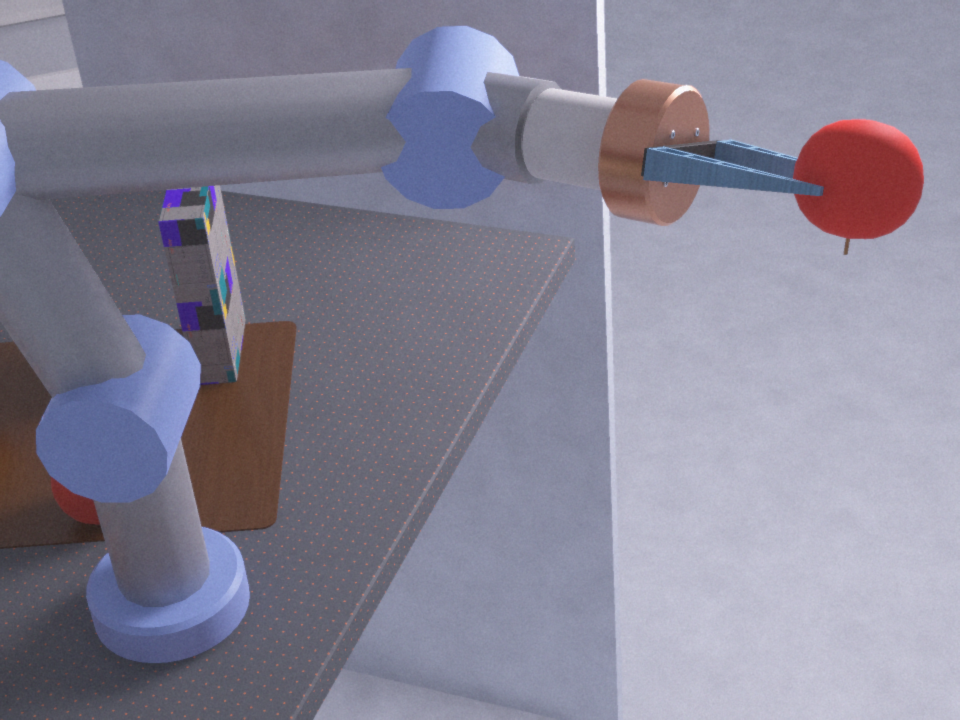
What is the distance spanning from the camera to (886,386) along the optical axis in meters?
2.57

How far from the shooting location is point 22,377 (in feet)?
4.63

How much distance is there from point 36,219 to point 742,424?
1712 mm

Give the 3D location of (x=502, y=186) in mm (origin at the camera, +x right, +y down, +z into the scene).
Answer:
(23, -174, 1607)

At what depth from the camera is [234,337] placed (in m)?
1.39

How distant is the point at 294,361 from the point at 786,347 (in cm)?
143.7

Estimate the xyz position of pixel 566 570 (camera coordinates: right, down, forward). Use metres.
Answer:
(0.102, 0.249, 1.899)

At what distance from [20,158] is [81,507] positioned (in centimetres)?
36.1

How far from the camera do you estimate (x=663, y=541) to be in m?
2.32

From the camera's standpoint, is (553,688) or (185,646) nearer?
(185,646)

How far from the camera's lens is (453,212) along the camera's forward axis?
164.8 cm

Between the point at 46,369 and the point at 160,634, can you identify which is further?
the point at 160,634

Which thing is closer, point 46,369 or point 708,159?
point 708,159

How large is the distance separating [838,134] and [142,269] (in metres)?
0.84

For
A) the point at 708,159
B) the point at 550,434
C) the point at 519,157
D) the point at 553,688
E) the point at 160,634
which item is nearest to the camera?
the point at 708,159

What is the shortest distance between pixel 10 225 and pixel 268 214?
2.196ft

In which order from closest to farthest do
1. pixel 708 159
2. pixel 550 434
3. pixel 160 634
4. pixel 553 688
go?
pixel 708 159 → pixel 160 634 → pixel 550 434 → pixel 553 688

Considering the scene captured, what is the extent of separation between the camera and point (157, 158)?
95.9cm

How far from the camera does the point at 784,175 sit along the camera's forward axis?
96.8cm

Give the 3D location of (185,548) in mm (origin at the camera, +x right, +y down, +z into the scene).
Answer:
(-203, 130, 1105)

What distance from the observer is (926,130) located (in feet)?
10.58

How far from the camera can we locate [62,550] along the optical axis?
1.23 m

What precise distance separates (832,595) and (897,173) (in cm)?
142.5
